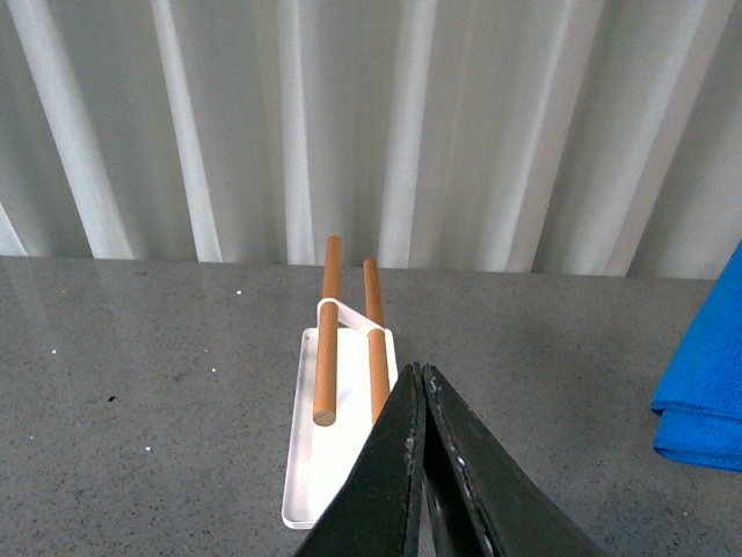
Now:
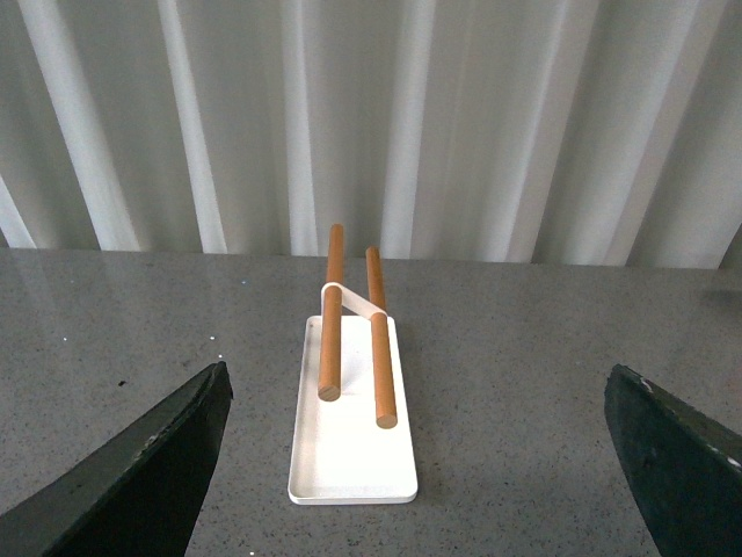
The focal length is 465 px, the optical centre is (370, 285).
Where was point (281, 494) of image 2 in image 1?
[274, 518]
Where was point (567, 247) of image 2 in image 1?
[568, 257]
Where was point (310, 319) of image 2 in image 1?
[306, 332]
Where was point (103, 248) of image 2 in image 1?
[96, 256]
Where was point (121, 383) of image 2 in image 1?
[111, 398]
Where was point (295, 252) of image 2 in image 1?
[291, 260]
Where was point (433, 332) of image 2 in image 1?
[431, 345]
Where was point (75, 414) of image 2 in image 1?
[63, 432]
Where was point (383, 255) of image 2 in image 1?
[381, 265]
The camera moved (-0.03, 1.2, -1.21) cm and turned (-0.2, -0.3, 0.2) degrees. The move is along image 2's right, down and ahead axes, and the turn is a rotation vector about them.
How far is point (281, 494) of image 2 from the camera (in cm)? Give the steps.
In image 1: (274, 518)
Lens distortion: small
With the camera's turn undone = (274, 518) rotated by (0.2, 0.3, -0.2) degrees = (278, 516)
Disparity in y = 516 - 494 = 22 px
Pixels from centre = 516 - 285 = 231 px
Depth = (focal length * move down - pixels from centre * move ahead) / disparity = (465 * 1.2 - 231 * (-1.21)) / 22 = (558 - (-279.51)) / 22 = 837.51 / 22 = 38.1 cm
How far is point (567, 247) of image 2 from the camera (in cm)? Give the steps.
In image 1: (568, 257)
Lens distortion: small
With the camera's turn undone = (568, 257) rotated by (0.2, 0.3, -0.2) degrees = (571, 255)
Disparity in y = 255 - 247 = 8 px, too small to triangulate
Depth by eye: about 77.8 cm
